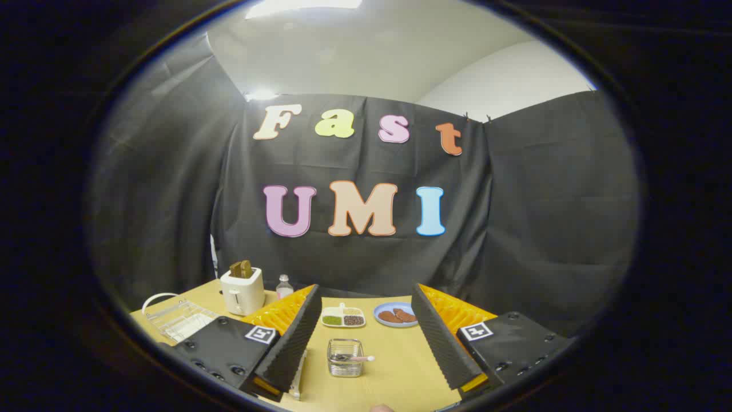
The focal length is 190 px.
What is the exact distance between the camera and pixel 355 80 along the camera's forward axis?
1.777 m

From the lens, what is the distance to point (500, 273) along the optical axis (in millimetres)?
789

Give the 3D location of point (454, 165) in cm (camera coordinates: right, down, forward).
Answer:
(51.8, -34.2, 103.1)

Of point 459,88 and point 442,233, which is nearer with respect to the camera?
point 442,233

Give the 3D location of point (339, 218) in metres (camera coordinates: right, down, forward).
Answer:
(-0.151, 0.030, 0.918)

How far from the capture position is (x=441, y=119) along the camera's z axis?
107.8 cm

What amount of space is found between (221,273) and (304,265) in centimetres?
56.9

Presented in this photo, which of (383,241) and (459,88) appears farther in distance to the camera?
(459,88)

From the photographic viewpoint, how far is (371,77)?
1.737 metres

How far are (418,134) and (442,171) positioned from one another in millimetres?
306

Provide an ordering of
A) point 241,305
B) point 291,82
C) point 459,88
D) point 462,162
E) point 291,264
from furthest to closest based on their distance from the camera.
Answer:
point 291,82 → point 459,88 → point 462,162 → point 291,264 → point 241,305

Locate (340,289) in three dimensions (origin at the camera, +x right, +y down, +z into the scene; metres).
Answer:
(-0.151, 0.447, 0.885)

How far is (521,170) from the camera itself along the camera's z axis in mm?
776

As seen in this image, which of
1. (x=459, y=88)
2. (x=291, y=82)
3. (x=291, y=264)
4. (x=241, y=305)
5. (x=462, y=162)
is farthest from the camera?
(x=291, y=82)

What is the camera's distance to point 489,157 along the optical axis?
3.352ft

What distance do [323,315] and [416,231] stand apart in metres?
0.632

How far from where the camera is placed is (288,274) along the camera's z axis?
87.0cm

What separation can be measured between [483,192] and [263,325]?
3.973ft

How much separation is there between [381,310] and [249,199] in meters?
0.910

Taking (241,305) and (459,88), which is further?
(459,88)

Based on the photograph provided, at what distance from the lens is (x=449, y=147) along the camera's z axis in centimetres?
104.6

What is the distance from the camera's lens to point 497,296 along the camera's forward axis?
746 millimetres

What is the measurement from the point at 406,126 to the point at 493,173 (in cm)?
65.5
